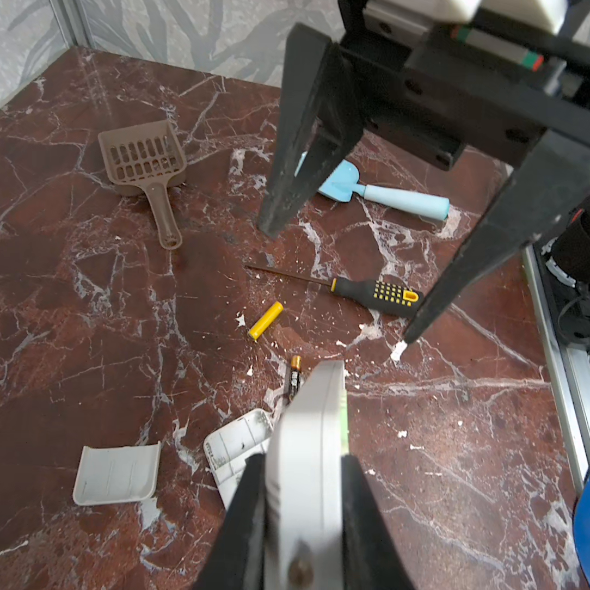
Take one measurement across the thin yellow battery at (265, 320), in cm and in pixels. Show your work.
True size ~ 4.2 cm
Endpoints: (251, 336), (281, 304)
Apparent size = sqrt((281 - 251)**2 + (336 - 304)**2) = 44 px
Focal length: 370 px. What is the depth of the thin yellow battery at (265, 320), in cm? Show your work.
Distance = focal length * true size / apparent size = 370 * 4.2 / 44 = 35.3 cm
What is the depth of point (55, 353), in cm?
32.3
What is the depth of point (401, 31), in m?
0.139
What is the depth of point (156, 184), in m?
0.420
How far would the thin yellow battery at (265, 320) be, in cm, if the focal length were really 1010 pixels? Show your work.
Distance = focal length * true size / apparent size = 1010 * 4.2 / 44 = 96.4 cm
